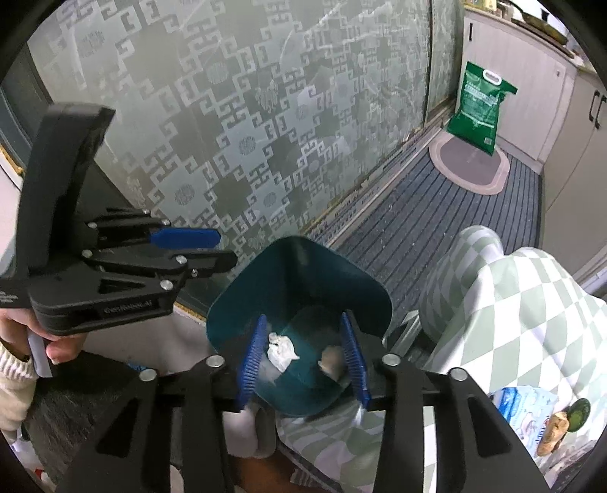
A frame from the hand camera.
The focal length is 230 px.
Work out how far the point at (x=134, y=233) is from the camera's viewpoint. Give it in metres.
0.141
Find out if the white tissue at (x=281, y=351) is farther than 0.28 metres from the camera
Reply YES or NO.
YES
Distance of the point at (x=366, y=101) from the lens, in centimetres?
41.0
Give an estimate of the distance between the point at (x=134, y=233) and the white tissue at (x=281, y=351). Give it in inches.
18.3
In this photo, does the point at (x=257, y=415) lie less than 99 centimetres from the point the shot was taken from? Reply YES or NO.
YES
